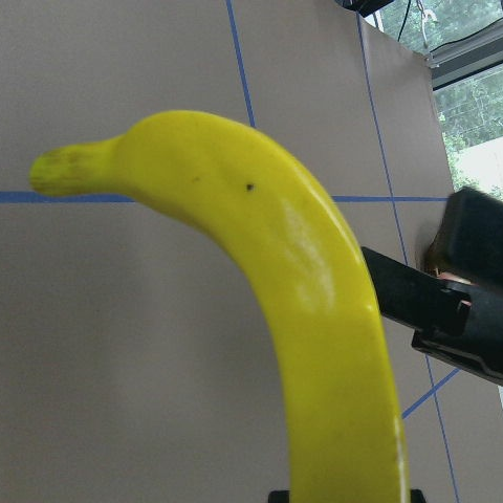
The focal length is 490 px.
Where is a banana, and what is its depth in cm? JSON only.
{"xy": [204, 170], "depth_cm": 13.3}
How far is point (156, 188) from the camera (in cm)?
14.1
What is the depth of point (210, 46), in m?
0.638
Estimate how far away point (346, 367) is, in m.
0.123
